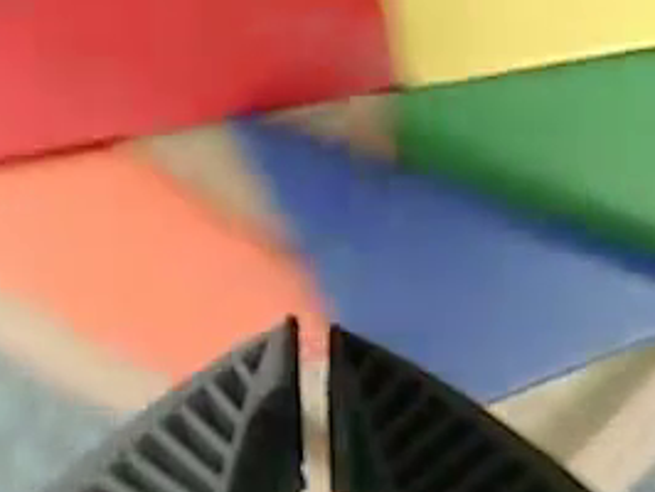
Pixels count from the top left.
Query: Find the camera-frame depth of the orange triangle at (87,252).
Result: ~0.152 m
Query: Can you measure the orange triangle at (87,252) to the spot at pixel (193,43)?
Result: ~0.033 m
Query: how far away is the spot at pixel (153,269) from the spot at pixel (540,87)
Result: ~0.057 m
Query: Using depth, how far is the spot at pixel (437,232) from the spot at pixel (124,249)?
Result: ~0.042 m
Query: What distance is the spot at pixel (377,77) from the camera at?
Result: ~0.138 m
